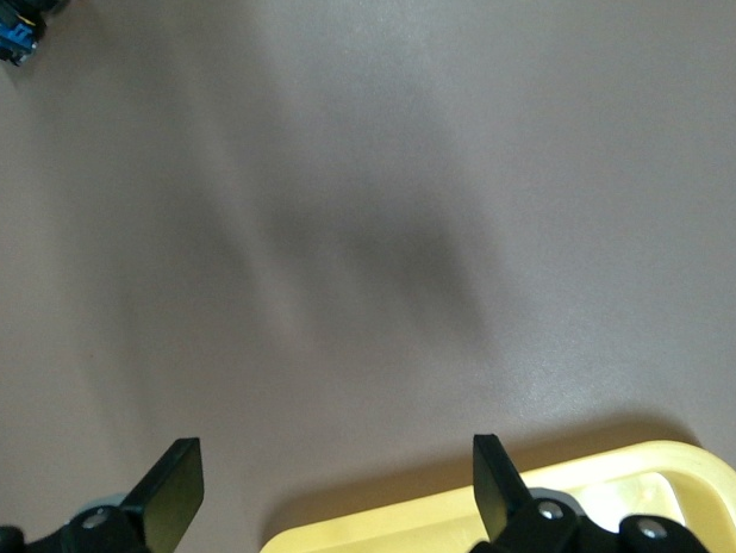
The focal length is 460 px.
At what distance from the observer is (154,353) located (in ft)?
1.014

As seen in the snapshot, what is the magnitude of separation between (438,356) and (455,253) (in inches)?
2.41

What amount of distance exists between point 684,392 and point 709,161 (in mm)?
123

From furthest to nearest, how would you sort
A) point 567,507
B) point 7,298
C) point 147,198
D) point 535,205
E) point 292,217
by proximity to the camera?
point 7,298 → point 147,198 → point 292,217 → point 535,205 → point 567,507

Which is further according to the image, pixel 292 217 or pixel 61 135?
pixel 61 135

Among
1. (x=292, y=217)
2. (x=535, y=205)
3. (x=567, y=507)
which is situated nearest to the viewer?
(x=567, y=507)

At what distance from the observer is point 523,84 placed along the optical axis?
0.263 m

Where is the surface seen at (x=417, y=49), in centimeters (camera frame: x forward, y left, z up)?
(27.7, -3.0, 13.7)

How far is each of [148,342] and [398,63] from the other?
0.798 feet

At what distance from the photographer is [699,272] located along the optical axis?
0.793 feet

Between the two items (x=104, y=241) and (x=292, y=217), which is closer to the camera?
(x=292, y=217)

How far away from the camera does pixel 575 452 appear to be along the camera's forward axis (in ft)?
0.826

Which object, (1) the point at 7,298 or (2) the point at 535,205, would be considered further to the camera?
(1) the point at 7,298

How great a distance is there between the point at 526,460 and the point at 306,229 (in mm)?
187

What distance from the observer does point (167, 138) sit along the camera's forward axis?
1.019 ft

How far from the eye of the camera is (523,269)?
261 millimetres

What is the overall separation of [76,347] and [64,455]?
7.7 cm

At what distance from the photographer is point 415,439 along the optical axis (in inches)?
10.66

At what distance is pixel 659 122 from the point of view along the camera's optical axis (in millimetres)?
248

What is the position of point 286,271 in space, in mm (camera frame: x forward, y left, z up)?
(291, 51, 3)

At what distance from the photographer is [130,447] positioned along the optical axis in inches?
12.25

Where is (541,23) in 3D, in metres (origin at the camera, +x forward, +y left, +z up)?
(0.262, -0.100, 0.145)

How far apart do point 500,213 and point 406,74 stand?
102 millimetres
